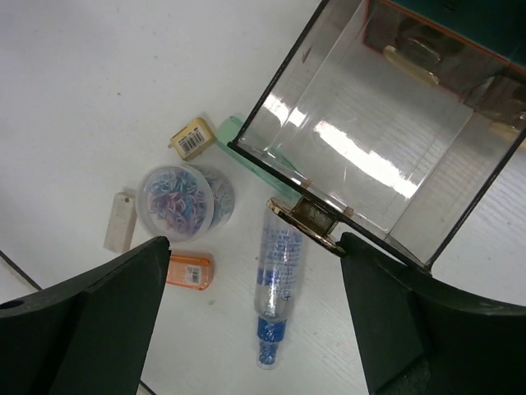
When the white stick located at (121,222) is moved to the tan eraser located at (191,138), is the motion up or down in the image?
up
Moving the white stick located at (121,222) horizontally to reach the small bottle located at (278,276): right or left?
right
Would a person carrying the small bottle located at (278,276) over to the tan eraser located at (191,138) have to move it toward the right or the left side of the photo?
left
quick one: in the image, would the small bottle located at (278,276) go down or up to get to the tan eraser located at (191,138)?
up
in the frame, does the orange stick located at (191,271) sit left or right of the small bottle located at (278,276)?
left
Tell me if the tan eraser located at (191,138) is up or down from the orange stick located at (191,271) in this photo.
up
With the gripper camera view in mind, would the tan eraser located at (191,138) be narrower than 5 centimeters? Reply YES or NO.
YES
